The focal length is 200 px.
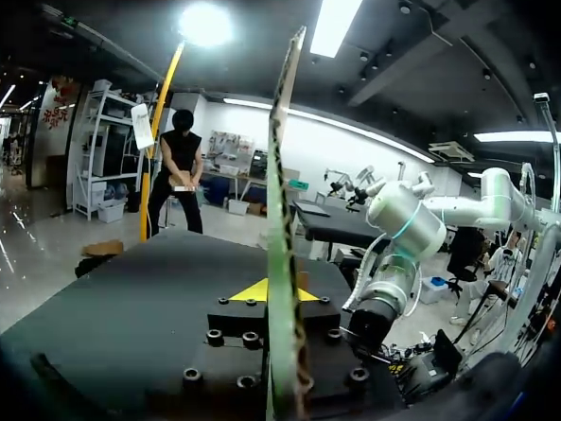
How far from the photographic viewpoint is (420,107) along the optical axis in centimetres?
322.4

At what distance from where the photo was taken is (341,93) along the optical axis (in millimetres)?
4084

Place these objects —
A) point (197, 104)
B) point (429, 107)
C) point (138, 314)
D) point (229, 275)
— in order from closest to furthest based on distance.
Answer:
point (138, 314), point (229, 275), point (429, 107), point (197, 104)

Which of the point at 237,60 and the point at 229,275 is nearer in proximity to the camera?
the point at 229,275

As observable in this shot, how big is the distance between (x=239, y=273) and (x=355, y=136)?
5.112m

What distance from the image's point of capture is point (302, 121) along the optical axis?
15.136ft

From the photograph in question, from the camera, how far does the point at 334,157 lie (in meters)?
4.753

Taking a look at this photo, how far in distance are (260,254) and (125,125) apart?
3.248m

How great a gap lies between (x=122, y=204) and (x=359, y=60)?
4.428m

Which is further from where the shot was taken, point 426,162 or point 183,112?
point 426,162

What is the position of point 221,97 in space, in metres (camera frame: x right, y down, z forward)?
(-1.422, -2.760, 4.192)

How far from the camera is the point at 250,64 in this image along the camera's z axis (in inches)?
132.00

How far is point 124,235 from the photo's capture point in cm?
188.4

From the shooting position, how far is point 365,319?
0.249 m

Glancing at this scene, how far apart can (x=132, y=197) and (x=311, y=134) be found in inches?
162.81

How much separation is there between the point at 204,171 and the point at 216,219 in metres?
1.398

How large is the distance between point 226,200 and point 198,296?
3997 mm

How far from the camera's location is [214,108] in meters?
4.536

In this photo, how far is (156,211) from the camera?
158.8 centimetres

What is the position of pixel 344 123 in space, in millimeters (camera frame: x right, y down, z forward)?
(1585, -2122, 4391)

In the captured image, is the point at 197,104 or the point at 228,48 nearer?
the point at 228,48

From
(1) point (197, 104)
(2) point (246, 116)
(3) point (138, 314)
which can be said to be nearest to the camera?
(3) point (138, 314)

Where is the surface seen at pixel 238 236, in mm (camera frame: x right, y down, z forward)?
(-614, 392, 2898)
